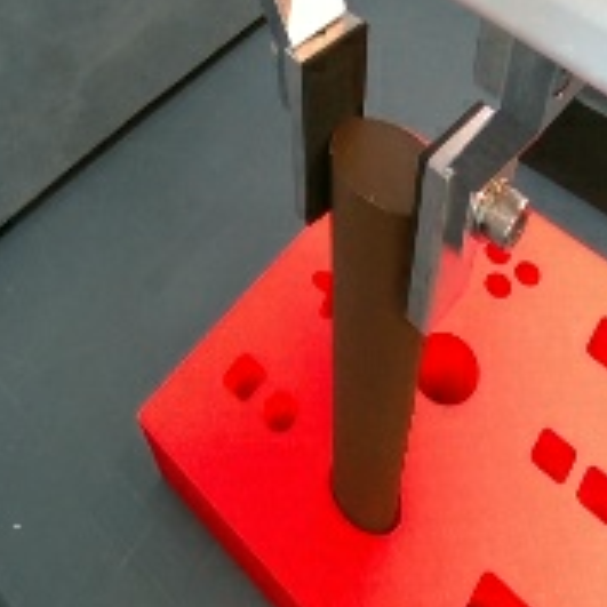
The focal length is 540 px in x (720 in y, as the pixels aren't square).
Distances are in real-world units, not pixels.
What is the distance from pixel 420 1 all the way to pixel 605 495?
424 mm

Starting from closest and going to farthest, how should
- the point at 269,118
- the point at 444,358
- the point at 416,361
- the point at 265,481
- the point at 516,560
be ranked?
the point at 416,361, the point at 516,560, the point at 265,481, the point at 444,358, the point at 269,118

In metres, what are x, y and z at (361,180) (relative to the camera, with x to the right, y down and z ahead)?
(0.015, -0.023, 0.134)

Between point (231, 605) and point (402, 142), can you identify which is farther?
point (231, 605)

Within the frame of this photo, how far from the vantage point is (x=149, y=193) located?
1.382 feet

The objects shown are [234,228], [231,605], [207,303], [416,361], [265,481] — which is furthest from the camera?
[234,228]

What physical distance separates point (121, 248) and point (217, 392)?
161mm

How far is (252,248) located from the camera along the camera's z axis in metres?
0.390

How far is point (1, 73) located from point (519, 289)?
37.3 centimetres

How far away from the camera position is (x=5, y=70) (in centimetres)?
40.7

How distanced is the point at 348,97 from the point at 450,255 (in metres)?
0.047

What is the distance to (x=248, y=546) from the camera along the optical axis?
0.236 metres

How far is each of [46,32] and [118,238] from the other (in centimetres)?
13.2

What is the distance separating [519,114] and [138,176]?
370mm

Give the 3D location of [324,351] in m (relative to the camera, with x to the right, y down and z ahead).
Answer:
(0.011, 0.019, 0.283)

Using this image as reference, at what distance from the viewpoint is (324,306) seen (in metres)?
0.319

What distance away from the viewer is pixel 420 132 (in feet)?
1.466

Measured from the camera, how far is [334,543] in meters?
0.233

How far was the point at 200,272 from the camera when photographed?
0.381m

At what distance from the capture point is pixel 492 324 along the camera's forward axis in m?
0.287

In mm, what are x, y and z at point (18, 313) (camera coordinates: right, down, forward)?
(-189, 6, 370)

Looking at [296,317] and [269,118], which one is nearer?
[296,317]

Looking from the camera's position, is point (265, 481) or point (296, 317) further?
point (296, 317)
